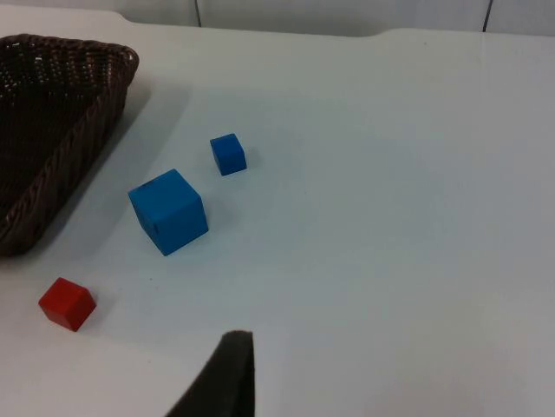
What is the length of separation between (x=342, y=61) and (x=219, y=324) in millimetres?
404

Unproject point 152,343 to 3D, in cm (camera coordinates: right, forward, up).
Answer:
(-10.3, 43.7, -9.9)

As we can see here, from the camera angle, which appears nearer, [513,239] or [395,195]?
[513,239]

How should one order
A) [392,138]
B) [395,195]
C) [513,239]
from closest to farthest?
1. [513,239]
2. [395,195]
3. [392,138]

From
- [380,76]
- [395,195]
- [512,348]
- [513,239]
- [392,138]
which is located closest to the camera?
[512,348]

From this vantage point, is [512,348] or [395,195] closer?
[512,348]

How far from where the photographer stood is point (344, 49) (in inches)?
27.67

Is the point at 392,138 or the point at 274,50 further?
the point at 274,50

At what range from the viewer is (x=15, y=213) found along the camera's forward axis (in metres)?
0.449

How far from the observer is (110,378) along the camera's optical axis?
1.375 feet

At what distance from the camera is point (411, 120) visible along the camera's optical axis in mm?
601

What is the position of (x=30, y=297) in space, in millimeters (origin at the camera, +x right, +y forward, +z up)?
(-219, 475, -66)

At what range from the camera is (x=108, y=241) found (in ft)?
1.679

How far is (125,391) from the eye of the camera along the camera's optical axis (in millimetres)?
411

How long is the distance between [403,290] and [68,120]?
1.395ft

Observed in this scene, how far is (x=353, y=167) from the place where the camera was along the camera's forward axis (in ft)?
1.831

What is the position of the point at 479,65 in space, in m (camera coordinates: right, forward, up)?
(0.252, 0.661, 0.196)

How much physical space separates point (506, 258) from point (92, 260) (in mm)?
376

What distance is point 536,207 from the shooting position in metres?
0.506

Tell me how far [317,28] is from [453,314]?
48.6cm

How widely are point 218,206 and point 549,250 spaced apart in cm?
30.8

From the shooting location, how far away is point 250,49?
71.7cm

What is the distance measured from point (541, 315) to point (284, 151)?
29.7 centimetres
